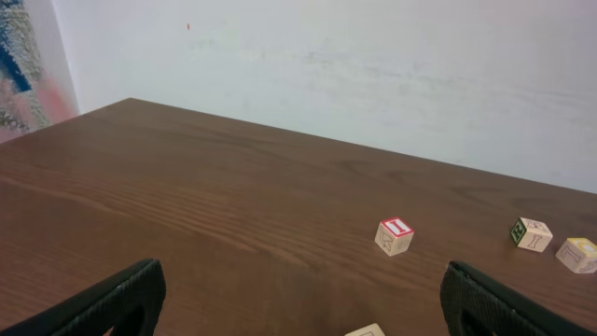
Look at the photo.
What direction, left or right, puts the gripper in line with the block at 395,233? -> Right.
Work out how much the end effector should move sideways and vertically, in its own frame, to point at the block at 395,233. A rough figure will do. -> Right: 11 cm, then down: 15 cm.
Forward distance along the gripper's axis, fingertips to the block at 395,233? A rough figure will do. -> About 21 cm.
